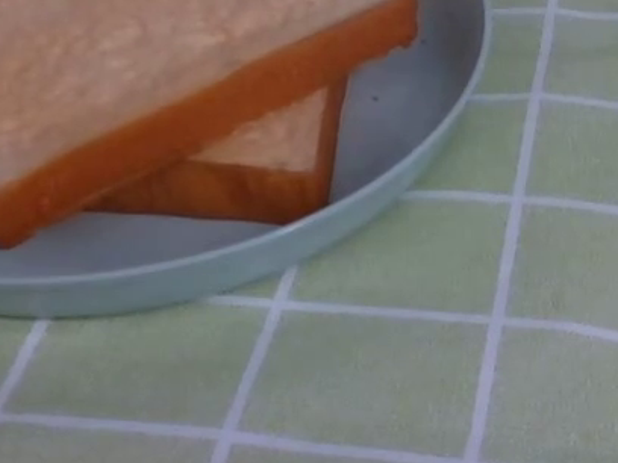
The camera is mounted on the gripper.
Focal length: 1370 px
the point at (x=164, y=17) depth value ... 0.324 meters
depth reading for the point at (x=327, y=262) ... 0.307 meters
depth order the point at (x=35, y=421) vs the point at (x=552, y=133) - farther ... The point at (x=552, y=133)
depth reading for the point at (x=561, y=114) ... 0.339 meters
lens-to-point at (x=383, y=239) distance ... 0.311 meters
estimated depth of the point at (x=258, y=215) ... 0.314 meters
